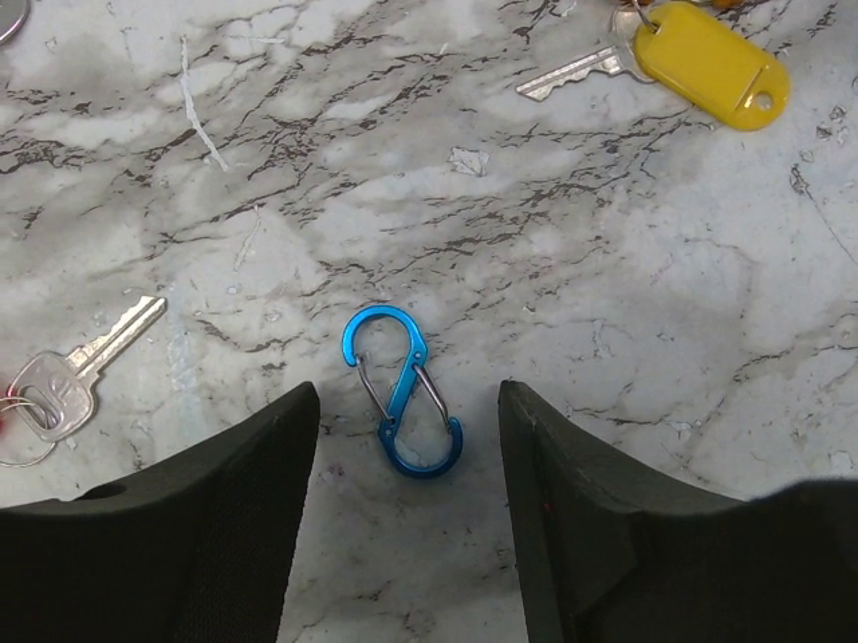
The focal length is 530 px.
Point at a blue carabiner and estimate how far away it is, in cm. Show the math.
Location: (412, 374)
Opposite edges: (366, 308), (439, 475)
Apparent span = √((439 − 366)² + (475 − 308)²) = 182 px
True span ≈ 5.1 cm
Depth = focal length × true span ÷ apparent span = 530 × 5.1 ÷ 182 = 14.9 cm
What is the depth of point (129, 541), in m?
0.055
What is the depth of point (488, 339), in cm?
15.4
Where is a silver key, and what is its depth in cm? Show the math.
Location: (58, 382)
Opposite edges: (26, 423), (151, 298)
Apparent span = √((151 − 26)² + (423 − 298)²) = 177 px
True span ≈ 5.1 cm
Depth = focal length × true span ÷ apparent span = 530 × 5.1 ÷ 177 = 15.3 cm
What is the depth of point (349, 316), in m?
0.154
